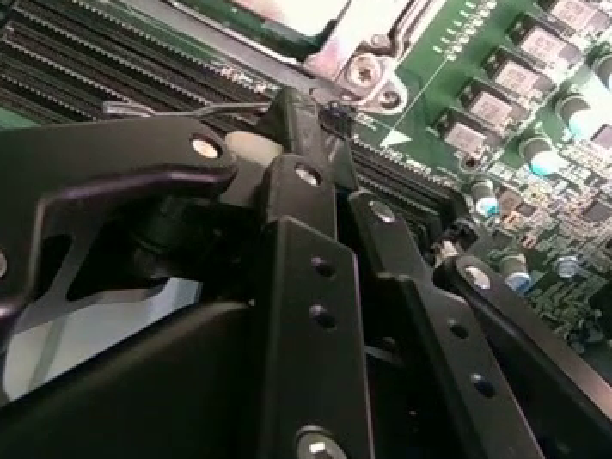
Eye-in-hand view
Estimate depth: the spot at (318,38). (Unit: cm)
About 17.0 cm from the camera.
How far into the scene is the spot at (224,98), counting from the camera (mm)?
It's roughly 184 mm from the lens.
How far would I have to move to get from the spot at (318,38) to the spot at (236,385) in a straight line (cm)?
Straight line: 11.3 cm.
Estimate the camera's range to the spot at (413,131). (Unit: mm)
The depth is 193 mm.
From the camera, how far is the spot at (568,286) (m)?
It's 0.232 m away.
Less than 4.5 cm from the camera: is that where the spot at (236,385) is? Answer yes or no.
No
